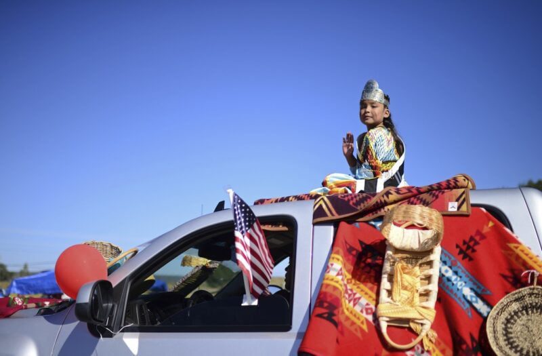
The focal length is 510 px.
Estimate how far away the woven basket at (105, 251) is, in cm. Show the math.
Opposite edges: (88, 240), (112, 261)
Actual size: about 24.8 cm
Apparent size = sqrt((112 - 88)^2 + (261 - 240)^2) = 32 px
Distance from the camera = focal length * actual size / apparent size = 510 * 24.8 / 32 = 395.2 cm
